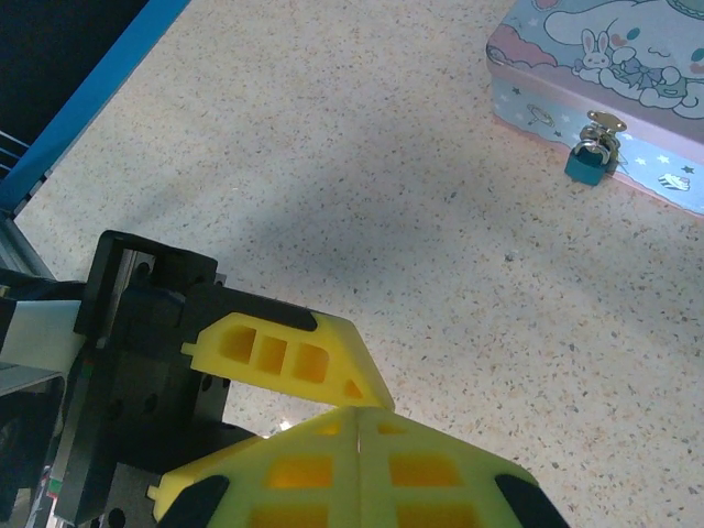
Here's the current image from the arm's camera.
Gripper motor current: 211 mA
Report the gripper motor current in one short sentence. The gripper motor current is 211 mA.
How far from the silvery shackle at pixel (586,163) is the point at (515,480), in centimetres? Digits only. 27.4
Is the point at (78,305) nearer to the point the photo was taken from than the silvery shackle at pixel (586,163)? yes
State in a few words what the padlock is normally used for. Keeping something locked shut
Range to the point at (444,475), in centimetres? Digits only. 7.0
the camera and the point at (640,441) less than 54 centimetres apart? yes
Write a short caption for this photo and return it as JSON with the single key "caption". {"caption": "Yellow gripper fingers over a speckled countertop, with a pastel cartoon box in the corner"}
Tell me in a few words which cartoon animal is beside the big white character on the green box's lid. A rabbit, but the box is pastel blue and pink
